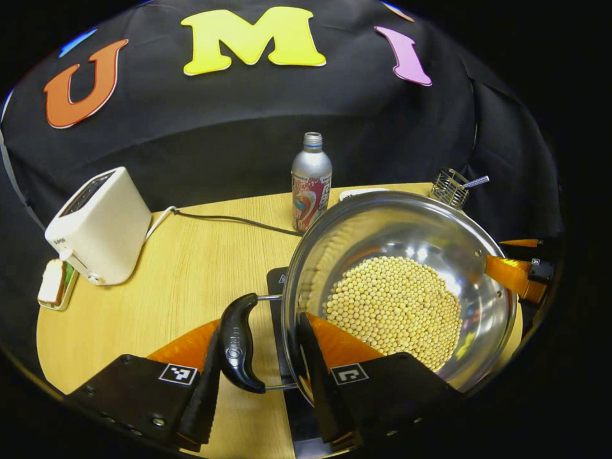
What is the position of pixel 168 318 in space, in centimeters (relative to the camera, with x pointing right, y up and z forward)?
(-18.3, -14.1, 20.8)

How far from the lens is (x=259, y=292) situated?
0.862 feet

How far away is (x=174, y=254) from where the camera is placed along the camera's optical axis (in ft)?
0.97

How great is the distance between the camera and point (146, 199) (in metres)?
0.43

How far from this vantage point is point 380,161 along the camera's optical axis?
58.0cm

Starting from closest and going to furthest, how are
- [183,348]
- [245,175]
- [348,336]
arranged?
[183,348], [348,336], [245,175]

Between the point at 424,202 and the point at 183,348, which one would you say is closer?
the point at 183,348

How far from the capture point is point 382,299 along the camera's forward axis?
0.628ft

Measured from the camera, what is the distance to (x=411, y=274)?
21.6cm

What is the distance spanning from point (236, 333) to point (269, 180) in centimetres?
49.9

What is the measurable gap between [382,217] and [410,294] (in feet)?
0.34

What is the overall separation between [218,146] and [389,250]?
17.65 inches

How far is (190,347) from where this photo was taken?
82 mm

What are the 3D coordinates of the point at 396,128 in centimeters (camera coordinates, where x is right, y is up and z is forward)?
(29.2, 34.3, 50.8)

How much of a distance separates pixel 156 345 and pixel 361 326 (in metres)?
0.26

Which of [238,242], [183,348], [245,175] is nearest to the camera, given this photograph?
[183,348]

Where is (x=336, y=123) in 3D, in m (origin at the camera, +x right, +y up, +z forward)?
(0.092, 0.315, 0.468)

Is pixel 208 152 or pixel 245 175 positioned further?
pixel 245 175

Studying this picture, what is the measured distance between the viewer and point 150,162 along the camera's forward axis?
0.37 metres

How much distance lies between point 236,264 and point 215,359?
22.3 centimetres

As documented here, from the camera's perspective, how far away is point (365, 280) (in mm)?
207

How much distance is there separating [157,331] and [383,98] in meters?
0.76

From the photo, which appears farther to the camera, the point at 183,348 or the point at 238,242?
the point at 238,242
